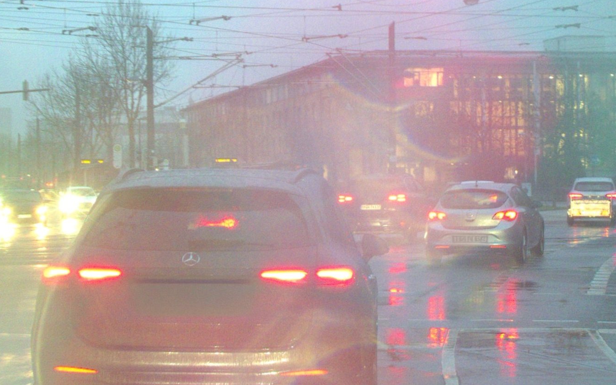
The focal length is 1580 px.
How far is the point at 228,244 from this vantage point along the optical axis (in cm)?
768

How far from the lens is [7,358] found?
757 centimetres

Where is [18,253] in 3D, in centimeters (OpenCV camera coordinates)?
(-141, 29, 765)

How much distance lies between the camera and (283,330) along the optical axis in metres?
7.63

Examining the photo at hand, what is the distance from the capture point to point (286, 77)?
769cm

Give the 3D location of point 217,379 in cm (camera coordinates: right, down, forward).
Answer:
(-43, 89, 758)

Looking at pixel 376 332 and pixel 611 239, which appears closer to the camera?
pixel 376 332

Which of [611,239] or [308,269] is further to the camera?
[611,239]

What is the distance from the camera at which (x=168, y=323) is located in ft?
25.2

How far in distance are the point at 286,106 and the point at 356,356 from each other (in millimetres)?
1247

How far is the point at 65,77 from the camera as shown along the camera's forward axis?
7573 mm

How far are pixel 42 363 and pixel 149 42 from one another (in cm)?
164

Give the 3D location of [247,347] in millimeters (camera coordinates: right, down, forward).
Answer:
(-292, 749, 7651)

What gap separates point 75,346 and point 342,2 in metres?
2.11

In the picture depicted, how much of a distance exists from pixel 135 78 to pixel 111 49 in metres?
0.18

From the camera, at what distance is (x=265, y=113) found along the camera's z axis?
7.81 meters

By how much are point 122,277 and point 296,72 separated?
1306 millimetres

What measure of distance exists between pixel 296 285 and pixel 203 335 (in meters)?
0.51

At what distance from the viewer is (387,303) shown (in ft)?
25.1

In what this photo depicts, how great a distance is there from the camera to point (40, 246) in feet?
25.2
